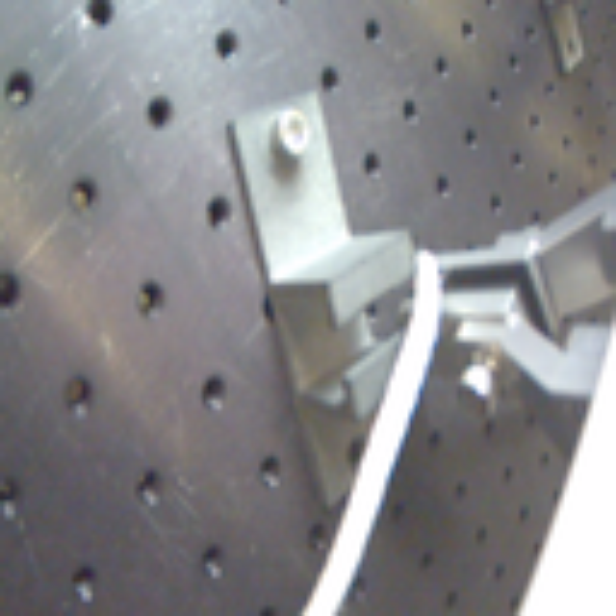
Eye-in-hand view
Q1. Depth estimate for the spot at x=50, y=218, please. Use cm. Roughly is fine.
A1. 10 cm

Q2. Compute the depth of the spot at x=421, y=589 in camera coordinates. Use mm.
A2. 173 mm

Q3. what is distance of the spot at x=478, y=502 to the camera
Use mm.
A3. 192 mm

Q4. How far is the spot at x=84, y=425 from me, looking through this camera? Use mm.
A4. 106 mm

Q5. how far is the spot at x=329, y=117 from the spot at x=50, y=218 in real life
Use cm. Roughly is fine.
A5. 8 cm

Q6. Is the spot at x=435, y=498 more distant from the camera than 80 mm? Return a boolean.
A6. True

